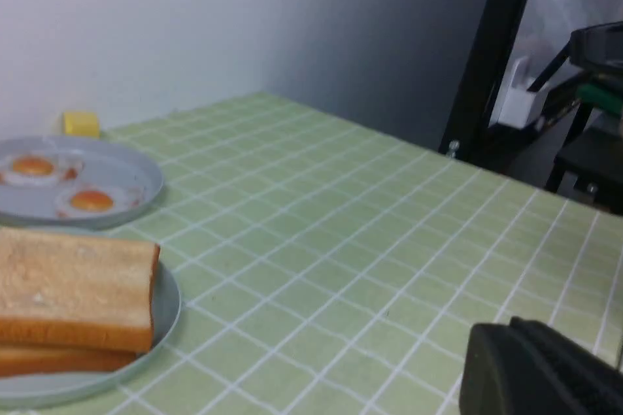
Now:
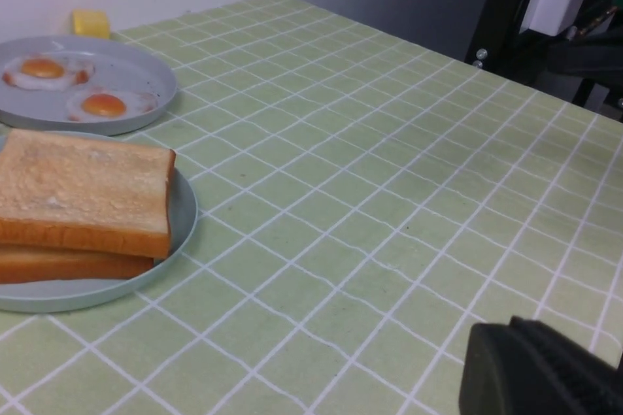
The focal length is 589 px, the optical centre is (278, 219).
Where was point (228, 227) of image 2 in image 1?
[211, 316]
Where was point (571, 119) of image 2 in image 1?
[542, 205]
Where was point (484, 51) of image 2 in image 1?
[456, 142]
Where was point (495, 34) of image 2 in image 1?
[466, 127]
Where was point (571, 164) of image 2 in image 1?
[544, 249]
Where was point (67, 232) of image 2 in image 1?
[50, 327]
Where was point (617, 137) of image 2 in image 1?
[587, 222]
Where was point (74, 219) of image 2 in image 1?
[58, 314]
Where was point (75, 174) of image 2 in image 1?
[61, 269]
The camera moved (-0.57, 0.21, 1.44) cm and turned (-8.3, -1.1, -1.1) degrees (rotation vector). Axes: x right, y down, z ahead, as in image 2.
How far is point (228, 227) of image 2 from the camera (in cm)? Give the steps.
Same point in image 1: (211, 316)
Lens distortion: small
Corrected for the turn = (211, 316) rotated by (8.3, 1.1, 1.1) degrees = (222, 229)
Shift in x = 222 - 228 = -6 px, too small to triangulate
Depth by eye ~ 43.6 cm
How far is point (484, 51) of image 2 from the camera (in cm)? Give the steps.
Same point in image 1: (456, 142)
Lens distortion: small
Corrected for the turn = (456, 142) rotated by (8.3, 1.1, 1.1) degrees = (476, 56)
Shift in x = 476 - 484 = -8 px, too small to triangulate
Depth by eye ~ 85.0 cm
